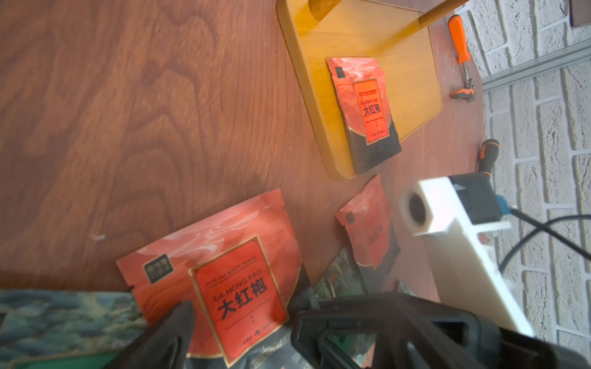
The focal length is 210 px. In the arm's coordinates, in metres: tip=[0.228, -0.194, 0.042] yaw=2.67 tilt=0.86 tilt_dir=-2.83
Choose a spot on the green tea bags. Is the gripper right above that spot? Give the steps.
Green tea bags: at (63, 319)
Where the gripper would land: (261, 289)
Gap right in the picture ~ -0.077 m
Gap up in the picture ~ 0.006 m (measured in the arm's xy plane; from this camera angle, the point appears below the landing spot)
Picture right, in the arm's axes = (cos(yaw), sin(yaw)) = (cos(2.67), sin(2.67)) = (-0.891, 0.454)
Picture up, in the arm's axes = (-sin(yaw), cos(yaw)) = (-0.454, -0.891)
Move = gap right * picture right + gap up * picture up = -0.077 * (-0.891, 0.454) + 0.006 * (-0.454, -0.891) = (0.066, -0.040) m
Target = tip + move = (0.228, -0.194) + (0.066, -0.040) = (0.294, -0.234) m
Length of the move = sqrt(0.066**2 + (-0.040)**2) = 0.077 m
Lined up (within 0.02 m)? 0.077 >= 0.02, so no
